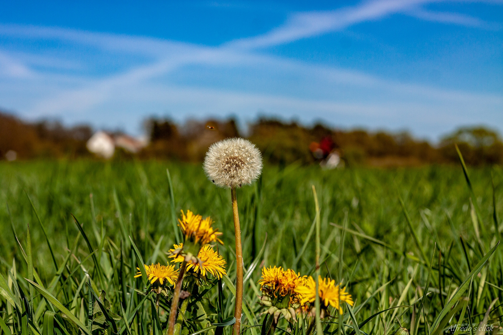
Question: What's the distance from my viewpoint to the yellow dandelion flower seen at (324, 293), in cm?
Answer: 30.6 cm

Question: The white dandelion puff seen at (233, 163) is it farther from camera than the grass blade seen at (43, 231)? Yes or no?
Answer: no

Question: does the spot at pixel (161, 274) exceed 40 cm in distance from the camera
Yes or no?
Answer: no

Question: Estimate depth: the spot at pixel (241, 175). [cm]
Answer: 33.1 cm

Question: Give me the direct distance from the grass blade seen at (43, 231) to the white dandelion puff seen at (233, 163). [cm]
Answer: 22.3 cm

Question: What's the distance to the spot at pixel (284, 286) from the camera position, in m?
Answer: 0.319 m

